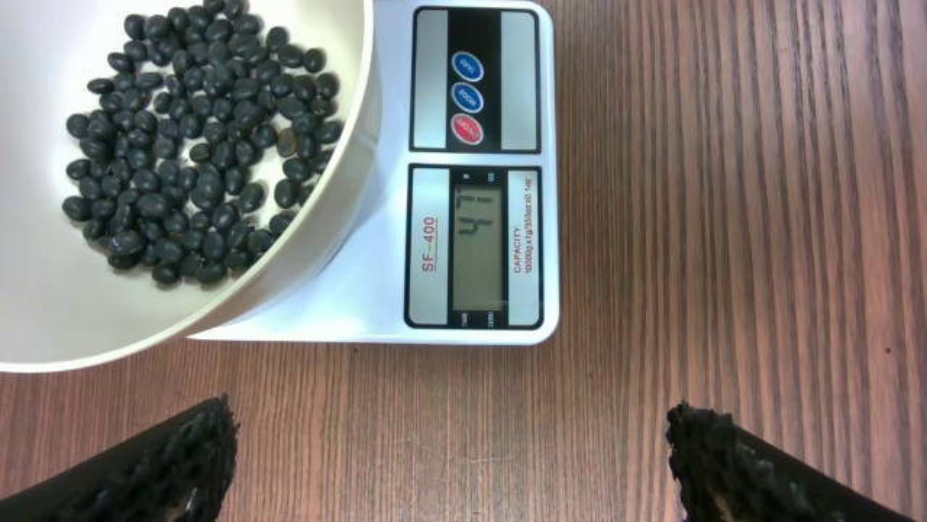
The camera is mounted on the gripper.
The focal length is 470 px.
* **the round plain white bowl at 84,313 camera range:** 6 in
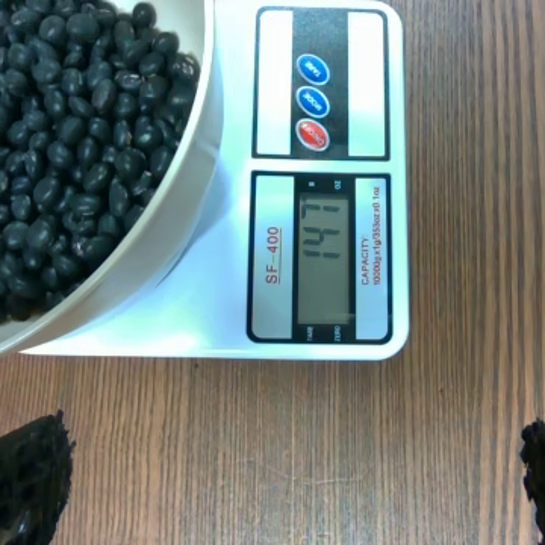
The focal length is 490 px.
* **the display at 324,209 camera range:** 8 in
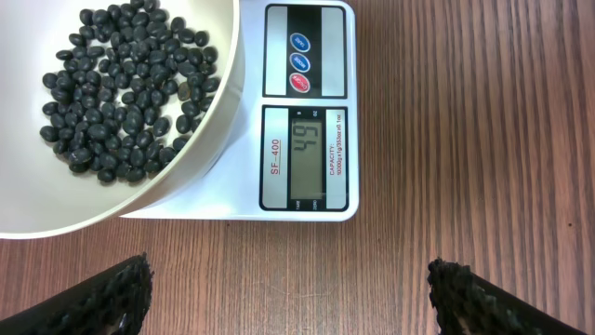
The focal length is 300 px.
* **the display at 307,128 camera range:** 8 in
